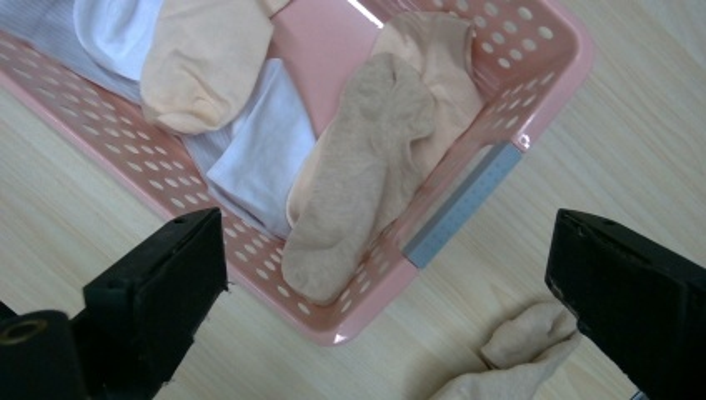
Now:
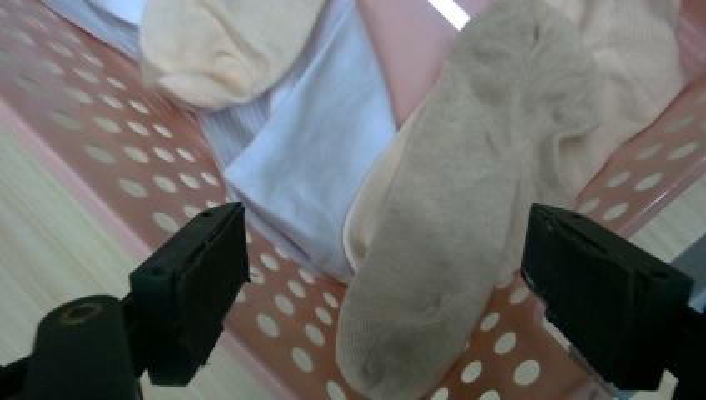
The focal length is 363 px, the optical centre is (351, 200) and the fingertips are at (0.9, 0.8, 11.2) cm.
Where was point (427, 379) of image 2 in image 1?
[334, 280]
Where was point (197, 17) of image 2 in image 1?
[180, 76]
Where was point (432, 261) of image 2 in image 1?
[338, 218]
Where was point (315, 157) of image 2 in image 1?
[264, 161]
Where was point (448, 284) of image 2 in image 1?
[347, 230]
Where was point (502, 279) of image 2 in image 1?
[384, 227]
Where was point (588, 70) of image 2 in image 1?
[425, 99]
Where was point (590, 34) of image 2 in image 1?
[426, 76]
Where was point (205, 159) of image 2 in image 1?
[189, 166]
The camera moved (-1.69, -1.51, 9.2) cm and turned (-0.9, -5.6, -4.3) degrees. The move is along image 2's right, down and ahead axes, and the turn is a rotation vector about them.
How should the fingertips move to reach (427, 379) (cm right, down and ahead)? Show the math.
Match in image 1: (334, 280)
Lens distortion: small
Corrected for the turn = (334, 280) rotated by (0.9, 5.6, 4.3) degrees = (364, 274)
Shift in y = 274 - 379 = -105 px
Pixels from centre = 274 - 200 = 74 px
Depth = (focal length * move down - pixels from centre * move ahead) / shift = (363 * (-1.51) - 74 * 9.2) / (-105) = (-548.13 - 680.8) / (-105) = -1228.93 / (-105) = 11.7 cm
Right of the camera = (x - centre x) * depth / focal length = (427 - 351) * 11.7 / 363 = 2.4 cm
Down from the camera = (y - centre y) * depth / focal length = (379 - 200) * 11.7 / 363 = 5.8 cm
Offset = (right, down, depth) - fingertips = (2.4, 5.8, 11.7) - (0.9, 0.8, 11.2) = (1.5, 5.0, 0.5) cm
Between the fingers? no
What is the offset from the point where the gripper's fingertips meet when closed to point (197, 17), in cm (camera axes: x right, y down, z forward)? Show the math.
Match in image 1: (180, 76)
Lens distortion: small
Corrected for the turn = (180, 76) rotated by (0.9, 5.6, 4.3) degrees = (230, 64)
Shift in y = 64 - 17 = 47 px
Pixels from centre = 64 - 200 = -136 px
Depth = (focal length * move down - pixels from centre * move ahead) / shift = (363 * (-1.51) - (-136) * 9.2) / 47 = (-548.13 - (-1251.2)) / 47 = 703.07 / 47 = 15.0 cm
Right of the camera = (x - centre x) * depth / focal length = (197 - 351) * 15.0 / 363 = -6.4 cm
Down from the camera = (y - centre y) * depth / focal length = (17 - 200) * 15.0 / 363 = -7.6 cm
Offset = (right, down, depth) - fingertips = (-6.4, -7.6, 15.0) - (0.9, 0.8, 11.2) = (-7.3, -8.4, 3.8) cm
Between the fingers? no
